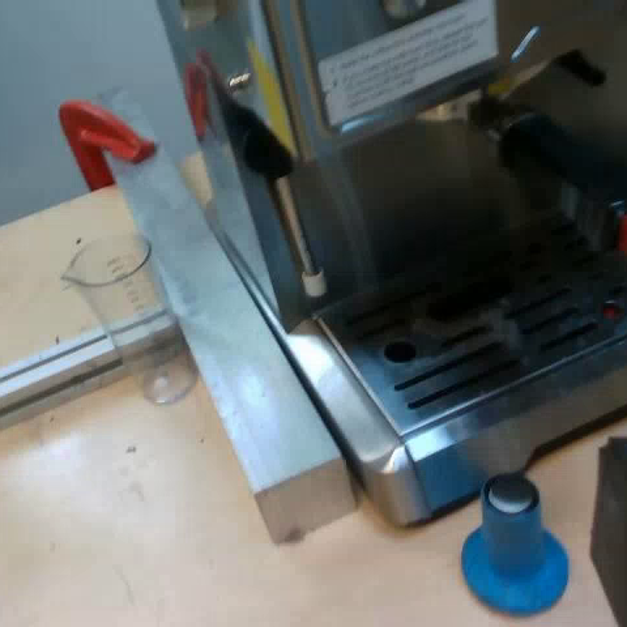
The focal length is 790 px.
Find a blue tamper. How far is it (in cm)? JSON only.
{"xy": [514, 549], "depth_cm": 35.9}
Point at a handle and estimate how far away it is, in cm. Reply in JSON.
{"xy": [566, 157], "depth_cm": 30.7}
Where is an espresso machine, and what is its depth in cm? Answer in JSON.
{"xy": [416, 222], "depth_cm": 47.2}
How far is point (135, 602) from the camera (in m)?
0.435
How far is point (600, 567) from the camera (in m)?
0.120
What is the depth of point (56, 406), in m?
0.562
